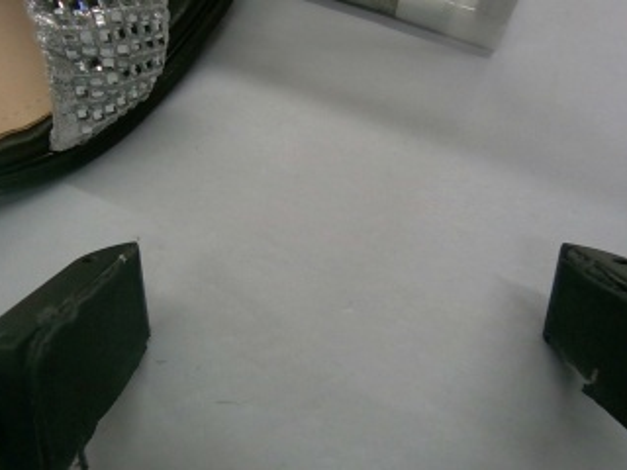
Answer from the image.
- Say the depth of the spot at pixel <586, 373>. Reply in plain English.
- The z-distance from the camera to the spot at pixel <586, 373> is 3.1 inches.
- Say the depth of the spot at pixel <386, 376>. Reply in plain English.
- The z-distance from the camera to the spot at pixel <386, 376> is 3.9 inches.
- Say the depth of the spot at pixel <351, 367>. Reply in plain English.
- The z-distance from the camera to the spot at pixel <351, 367> is 3.9 inches.
- Say the depth of the spot at pixel <104, 304>. Reply in plain English.
- The z-distance from the camera to the spot at pixel <104, 304> is 2.7 inches.
- Say the depth of the spot at pixel <243, 93>. Reply in plain English.
- The z-distance from the camera to the spot at pixel <243, 93> is 5.3 inches.
- Say the depth of the spot at pixel <165, 85>. Reply in plain English.
- The z-distance from the camera to the spot at pixel <165, 85> is 5.2 inches.
- How much distance separates the camera from the spot at pixel <379, 208>? Reply in plain English.
- Looking through the camera, the spot at pixel <379, 208> is about 4.6 inches away.
- What is the direct line distance between the spot at pixel <165, 85> and the spot at pixel <379, 208>? Reply in plain English.
- Measured point to point, the spot at pixel <165, 85> and the spot at pixel <379, 208> are 3.0 inches apart.
